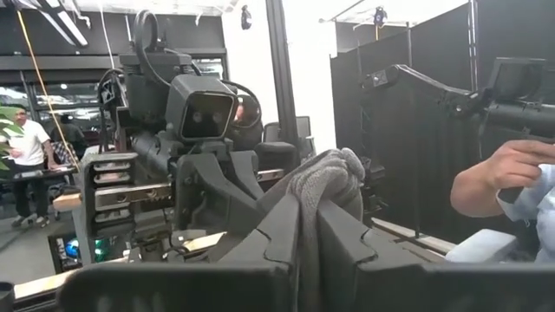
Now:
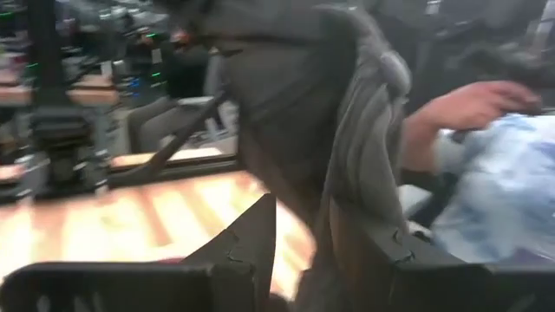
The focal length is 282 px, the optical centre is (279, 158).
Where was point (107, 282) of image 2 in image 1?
on the gripper
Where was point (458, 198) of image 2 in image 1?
[542, 242]
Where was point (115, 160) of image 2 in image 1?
[192, 244]
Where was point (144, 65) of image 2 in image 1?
hidden
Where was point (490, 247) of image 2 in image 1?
out of view
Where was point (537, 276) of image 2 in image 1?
on the gripper
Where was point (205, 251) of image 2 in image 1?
on the gripper
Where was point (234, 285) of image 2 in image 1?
on the gripper
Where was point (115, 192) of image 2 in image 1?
hidden
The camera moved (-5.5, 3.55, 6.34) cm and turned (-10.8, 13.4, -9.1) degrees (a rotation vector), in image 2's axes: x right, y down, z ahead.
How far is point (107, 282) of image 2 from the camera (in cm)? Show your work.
Match in image 1: it moves with the camera, so can't triangulate
Estimated depth ≈ 3.5 cm
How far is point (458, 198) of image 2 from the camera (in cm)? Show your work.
Match in image 1: (542, 242)
Lens distortion: small
With the camera's turn undone = (542, 242) rotated by (10.8, -13.4, 9.1) degrees = (423, 206)
Disparity in x = 423 - 458 = -35 px
Pixels from centre = 423 - 279 = 144 px
Depth = (focal length · move right - pixels from centre · move ahead) / disparity = (282 · (-5.5) - 144 · 6.34) / (-35) = (-1551 - 912.96) / (-35) = -2463.96 / (-35) = 70.4 cm
